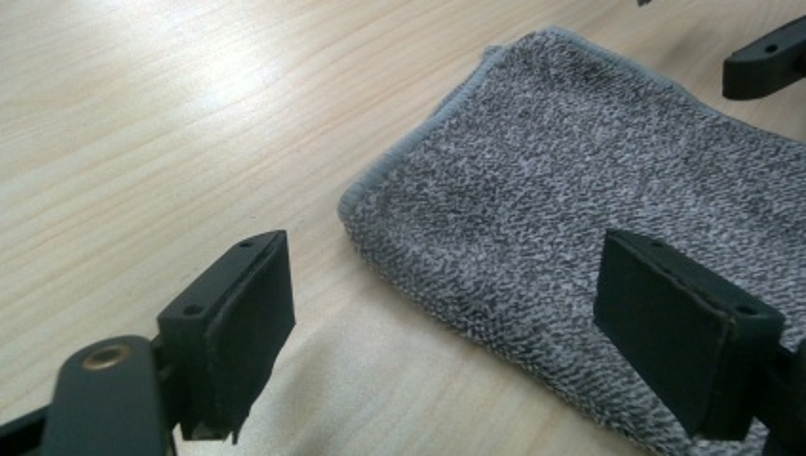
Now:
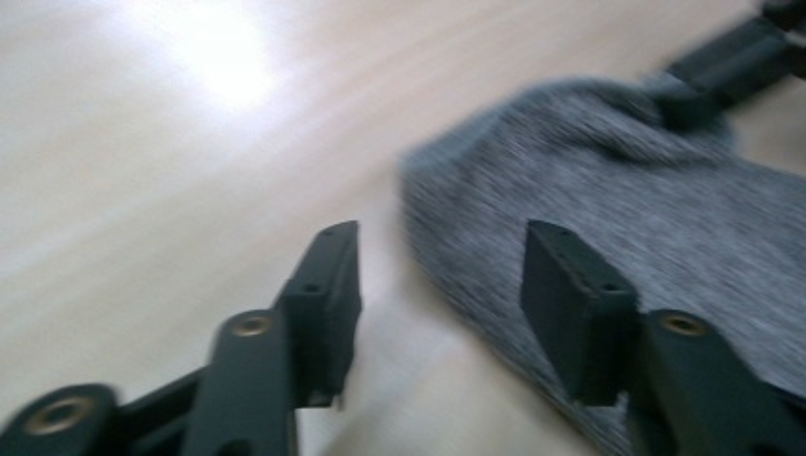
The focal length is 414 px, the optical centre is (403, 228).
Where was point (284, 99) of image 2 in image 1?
[302, 33]
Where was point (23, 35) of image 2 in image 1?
out of view
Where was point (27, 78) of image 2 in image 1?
[85, 19]
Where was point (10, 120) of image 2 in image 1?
[75, 50]
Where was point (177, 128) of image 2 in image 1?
[214, 54]
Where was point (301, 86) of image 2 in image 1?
[316, 24]
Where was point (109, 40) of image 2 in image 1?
out of view
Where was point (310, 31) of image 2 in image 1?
out of view
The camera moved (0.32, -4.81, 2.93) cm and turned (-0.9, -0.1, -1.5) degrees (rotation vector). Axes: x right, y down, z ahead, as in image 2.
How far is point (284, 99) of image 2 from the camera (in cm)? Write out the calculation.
In image 1: (302, 33)
Lens distortion: small
With the camera's turn undone = (302, 33) rotated by (0.9, 0.1, 1.5) degrees = (307, 22)
Disparity in y = 22 - 99 = -77 px
Pixels from centre = 22 - 228 = -206 px
Depth = (focal length * move down - pixels from centre * move ahead) / disparity = (414 * (-4.81) - (-206) * 2.93) / (-77) = (-1991.34 - (-603.58)) / (-77) = -1387.76 / (-77) = 18.0 cm
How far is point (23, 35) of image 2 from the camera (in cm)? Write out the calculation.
In image 1: out of view, so can't triangulate
Depth: about 18.6 cm
